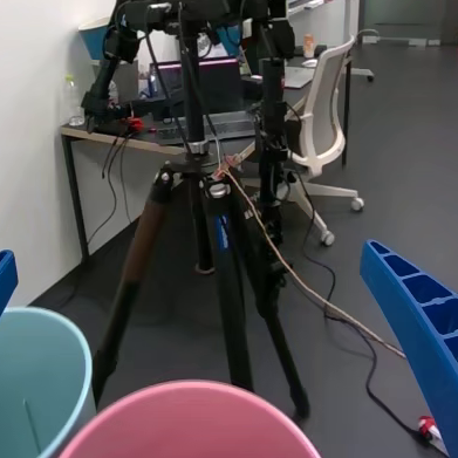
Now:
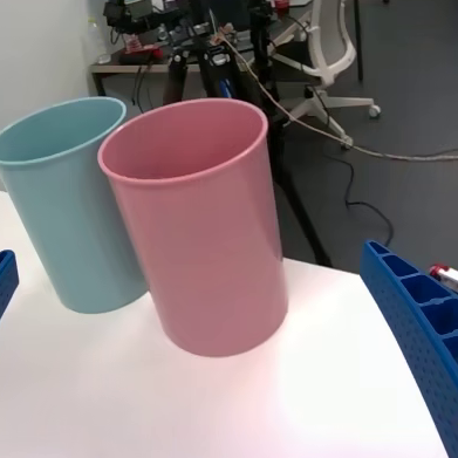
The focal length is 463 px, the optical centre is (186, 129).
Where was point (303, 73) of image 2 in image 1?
[292, 161]
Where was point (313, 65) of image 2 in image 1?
[302, 153]
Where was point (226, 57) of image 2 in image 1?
[226, 189]
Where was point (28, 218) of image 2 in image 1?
out of view
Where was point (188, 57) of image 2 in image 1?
[178, 179]
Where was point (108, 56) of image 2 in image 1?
[82, 118]
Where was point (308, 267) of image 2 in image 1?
out of view
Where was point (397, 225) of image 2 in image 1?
[381, 353]
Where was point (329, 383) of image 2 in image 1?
out of view
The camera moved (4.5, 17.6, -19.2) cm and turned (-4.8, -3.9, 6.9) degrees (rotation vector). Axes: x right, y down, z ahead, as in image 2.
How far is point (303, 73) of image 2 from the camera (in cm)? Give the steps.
Match in image 1: (292, 161)
Lens distortion: small
Without the rotation = (292, 161) rotated by (4.8, 3.9, -6.9) degrees = (326, 107)
Disparity in y = 107 − 73 = 34 px
Pixels from centre = 107 − 129 = -22 px
Depth = (focal length × move down − pixels from centre × move ahead) ÷ disparity = (463 × 17.6 − (-22) × (-19.2)) ÷ 34 = (8148.8 − 422.4) ÷ 34 = 7726.4 ÷ 34 = 227.2 cm
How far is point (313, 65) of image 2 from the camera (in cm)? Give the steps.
Match in image 1: (302, 153)
Lens distortion: small
Without the rotation = (302, 153) rotated by (4.8, 3.9, -6.9) degrees = (336, 98)
Disparity in y = 98 − 65 = 33 px
Pixels from centre = 98 − 129 = -31 px
Depth = (focal length × move down − pixels from centre × move ahead) ÷ disparity = (463 × 17.6 − (-31) × (-19.2)) ÷ 33 = (8148.8 − 595.2) ÷ 33 = 7553.6 ÷ 33 = 228.9 cm
